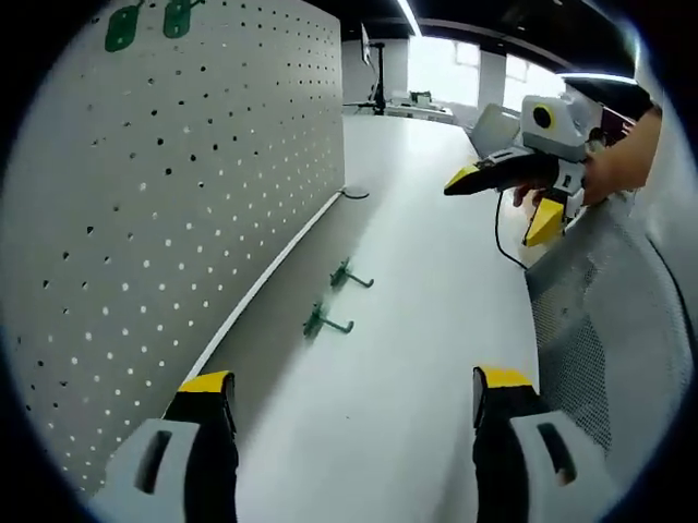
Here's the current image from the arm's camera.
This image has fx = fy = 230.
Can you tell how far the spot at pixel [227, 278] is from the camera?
around 222 mm
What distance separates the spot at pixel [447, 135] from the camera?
around 1033 mm
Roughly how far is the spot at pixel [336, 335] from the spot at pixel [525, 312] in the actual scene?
around 242 mm
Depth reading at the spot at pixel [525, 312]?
around 234 mm
